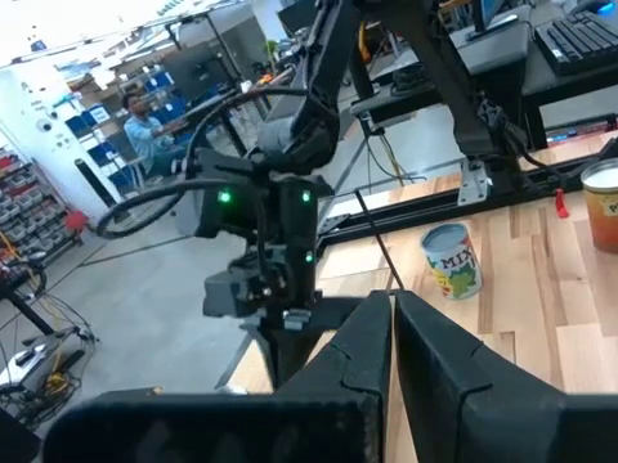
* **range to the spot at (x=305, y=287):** 39.2cm.
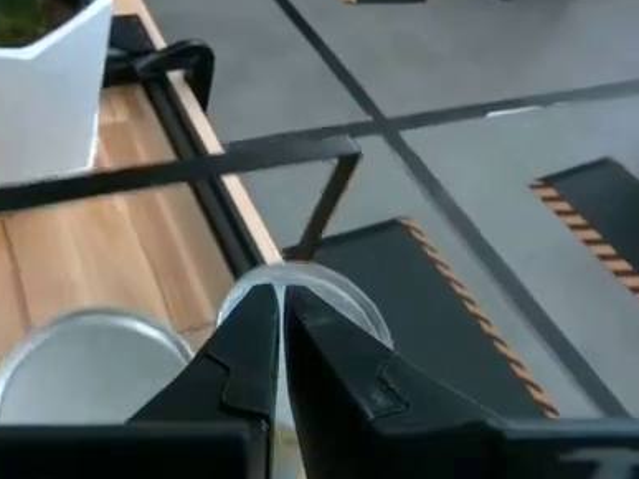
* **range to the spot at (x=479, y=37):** 225.4cm.
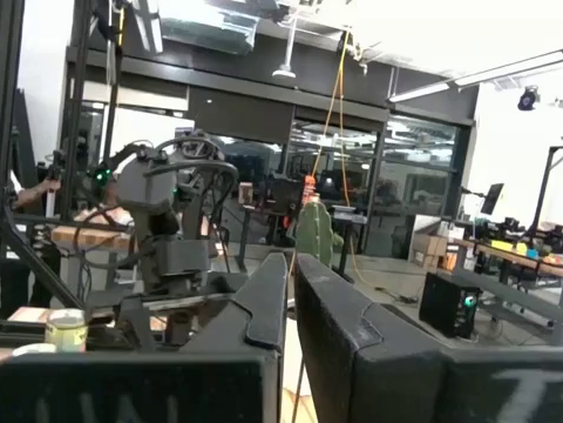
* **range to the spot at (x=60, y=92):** 362.6cm.
